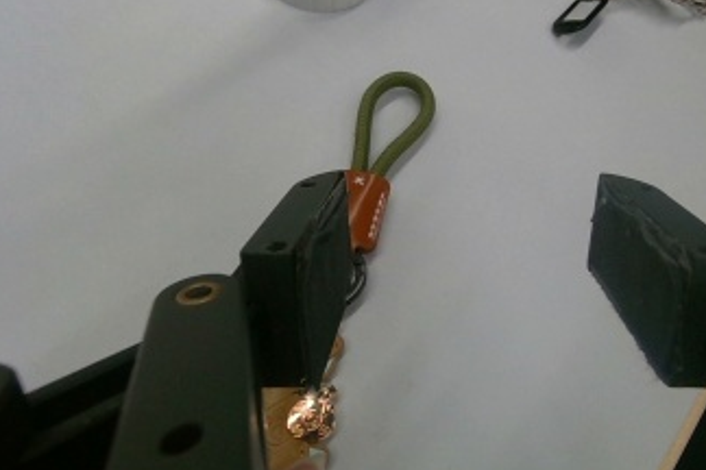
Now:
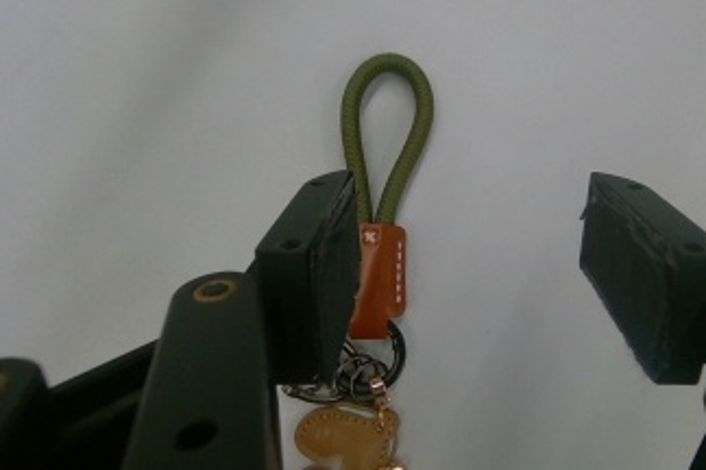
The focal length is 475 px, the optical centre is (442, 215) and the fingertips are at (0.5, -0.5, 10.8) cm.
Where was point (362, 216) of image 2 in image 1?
[357, 170]
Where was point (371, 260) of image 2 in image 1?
[355, 198]
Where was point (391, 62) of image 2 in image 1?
[402, 78]
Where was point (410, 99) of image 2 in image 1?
[416, 105]
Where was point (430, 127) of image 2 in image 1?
[429, 123]
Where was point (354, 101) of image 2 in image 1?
[368, 106]
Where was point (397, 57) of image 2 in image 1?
[407, 74]
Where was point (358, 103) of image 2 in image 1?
[372, 108]
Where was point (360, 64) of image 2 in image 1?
[376, 78]
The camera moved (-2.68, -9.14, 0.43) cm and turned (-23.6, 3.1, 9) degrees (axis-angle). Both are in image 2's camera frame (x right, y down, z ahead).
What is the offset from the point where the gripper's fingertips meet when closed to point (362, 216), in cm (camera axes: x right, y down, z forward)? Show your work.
In image 1: (357, 170)
Lens distortion: small
Without the rotation = (357, 170) rotated by (23.6, -3.1, -9) degrees = (293, -30)
Parallax in y = -30 - 216 = -246 px
Pixels from centre = -30 - 215 = -245 px
Depth = (focal length * move down - pixels from centre * move ahead) / parallax = (475 * (-9.14) - (-245) * 0.43) / (-246) = (-4341.5 - (-105.35)) / (-246) = -4236.15 / (-246) = 17.2 cm
Right of the camera = (x - centre x) * depth / focal length = (362 - 442) * 17.2 / 475 = -2.9 cm
Down from the camera = (y - centre y) * depth / focal length = (216 - 215) * 17.2 / 475 = 0.0 cm
Offset = (right, down, depth) - fingertips = (-2.9, 0.0, 17.2) - (0.5, -0.5, 10.8) = (-3.4, 0.5, 6.4) cm
Between the fingers? no
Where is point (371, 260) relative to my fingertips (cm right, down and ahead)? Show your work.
In image 1: (355, 198)
Lens distortion: small
Without the rotation = (355, 198) rotated by (23.6, -3.1, -9) degrees = (299, 5)
Parallax in y = 5 - 260 = -255 px
Pixels from centre = 5 - 215 = -210 px
Depth = (focal length * move down - pixels from centre * move ahead) / parallax = (475 * (-9.14) - (-210) * 0.43) / (-255) = (-4341.5 - (-90.3)) / (-255) = -4251.2 / (-255) = 16.7 cm
Right of the camera = (x - centre x) * depth / focal length = (371 - 442) * 16.7 / 475 = -2.5 cm
Down from the camera = (y - centre y) * depth / focal length = (260 - 215) * 16.7 / 475 = 1.6 cm
Offset = (right, down, depth) - fingertips = (-2.5, 1.6, 16.7) - (0.5, -0.5, 10.8) = (-3.0, 2.1, 5.9) cm
Between the fingers? no
